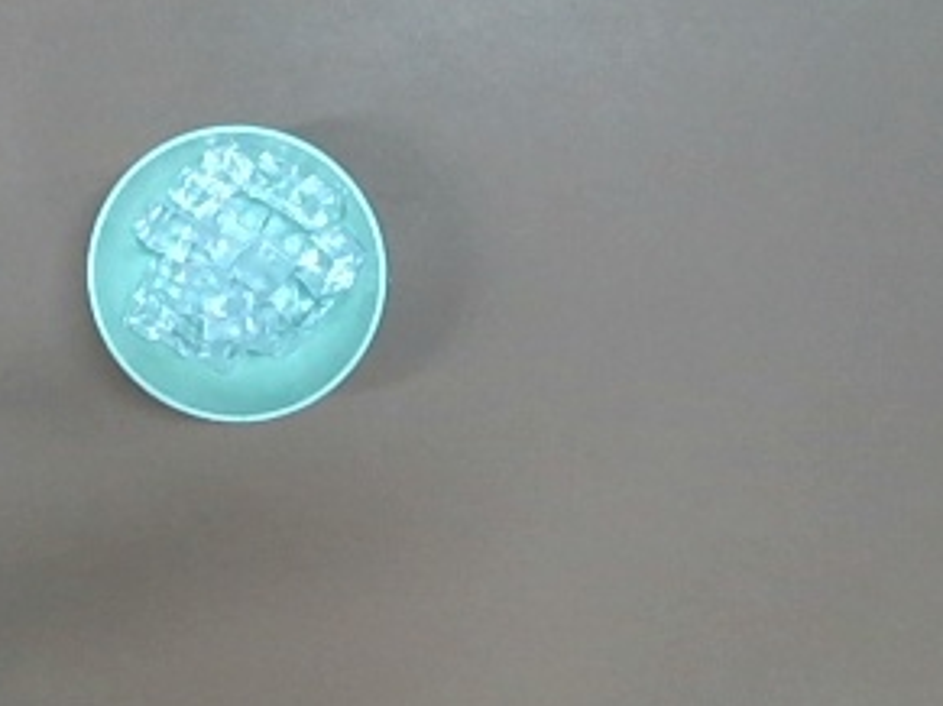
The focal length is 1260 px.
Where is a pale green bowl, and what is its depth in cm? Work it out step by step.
Pixel: (121, 348)
Edge pixels: (85, 275), (387, 275)
Apparent size = 387 - 85 = 302 px
Physical size: about 13.6 cm
Depth = focal length * physical size / apparent size = 1260 * 13.6 / 302 = 56.7 cm
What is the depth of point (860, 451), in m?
0.633
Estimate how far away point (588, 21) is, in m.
0.595
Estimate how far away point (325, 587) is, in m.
0.640
